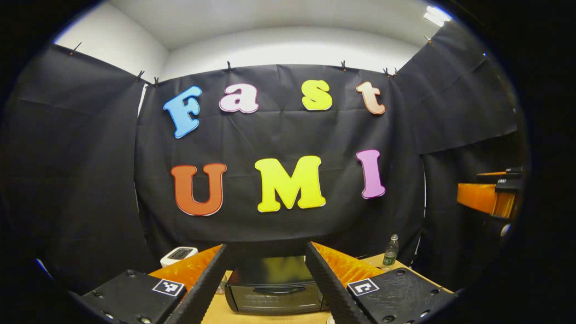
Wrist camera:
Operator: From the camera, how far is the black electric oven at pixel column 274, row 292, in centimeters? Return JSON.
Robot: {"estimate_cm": 32.7}
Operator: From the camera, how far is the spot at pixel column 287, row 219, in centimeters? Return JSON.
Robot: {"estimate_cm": 77.8}
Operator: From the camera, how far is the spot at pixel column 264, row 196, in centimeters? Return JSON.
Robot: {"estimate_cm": 79.7}
